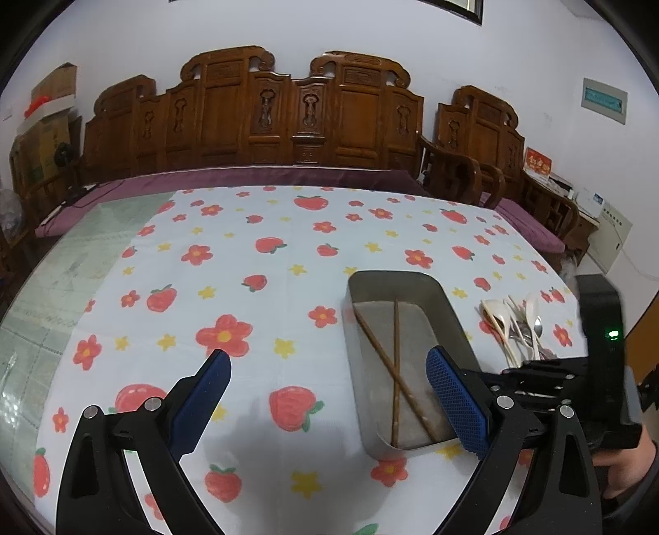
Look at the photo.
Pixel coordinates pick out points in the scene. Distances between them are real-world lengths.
- Work out how far pixel [167, 126] is from pixel [201, 401].
- 149.6 cm
- In this picture, how far from the camera is pixel [362, 203]?
- 58.8 cm
- camera to pixel [148, 202] distance pls
- 54.0 cm
- Camera-to-pixel [137, 143] range?
- 97.3 cm
